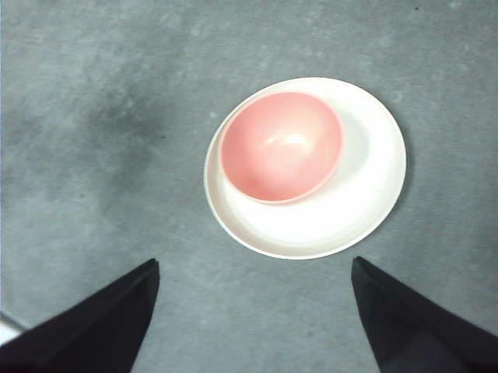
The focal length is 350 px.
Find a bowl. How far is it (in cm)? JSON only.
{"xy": [280, 146], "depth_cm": 40.0}
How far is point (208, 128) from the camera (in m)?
0.43
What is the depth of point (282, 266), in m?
0.34
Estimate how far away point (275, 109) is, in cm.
37.5
